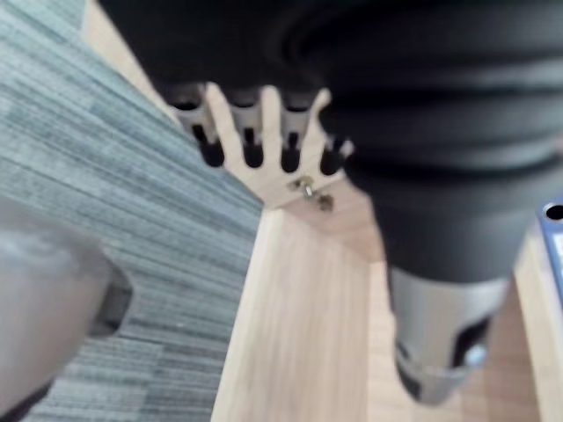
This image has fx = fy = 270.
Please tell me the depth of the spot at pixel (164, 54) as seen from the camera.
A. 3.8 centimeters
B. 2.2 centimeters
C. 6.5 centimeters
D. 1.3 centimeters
C.

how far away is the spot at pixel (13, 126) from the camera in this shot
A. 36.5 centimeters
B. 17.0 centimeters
A.

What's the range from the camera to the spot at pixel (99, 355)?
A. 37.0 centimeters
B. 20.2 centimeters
A.

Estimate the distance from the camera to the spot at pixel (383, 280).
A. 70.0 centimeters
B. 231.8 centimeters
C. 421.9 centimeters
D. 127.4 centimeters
A.

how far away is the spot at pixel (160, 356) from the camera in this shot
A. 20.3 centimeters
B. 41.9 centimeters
B.

